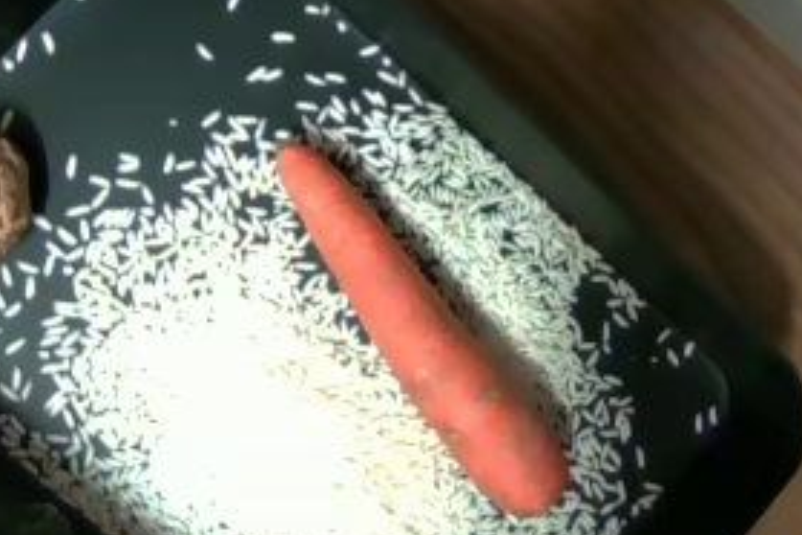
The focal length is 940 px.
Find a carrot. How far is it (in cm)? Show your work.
Position in the image: (478, 415)
Endpoints: (279, 165), (550, 504)
Apparent size = sqrt((550 - 279)**2 + (504 - 165)**2) = 434 px
Physical size ~ 13.2 cm
Depth = focal length * physical size / apparent size = 940 * 13.2 / 434 = 28.6 cm
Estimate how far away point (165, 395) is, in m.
0.29
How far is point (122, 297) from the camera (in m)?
0.28
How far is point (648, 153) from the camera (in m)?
0.32
